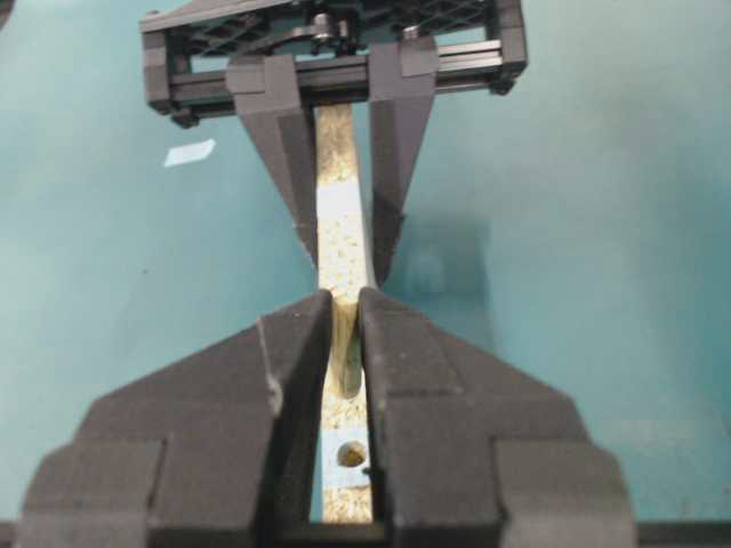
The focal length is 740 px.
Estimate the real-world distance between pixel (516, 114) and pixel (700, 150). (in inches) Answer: ~4.0 in
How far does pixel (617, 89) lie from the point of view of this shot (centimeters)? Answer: ~41.6 cm
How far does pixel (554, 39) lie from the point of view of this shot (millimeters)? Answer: ~481 mm
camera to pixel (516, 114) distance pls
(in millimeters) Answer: ~418 mm
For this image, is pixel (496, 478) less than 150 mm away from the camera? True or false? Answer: true
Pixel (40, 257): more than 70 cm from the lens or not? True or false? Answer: false
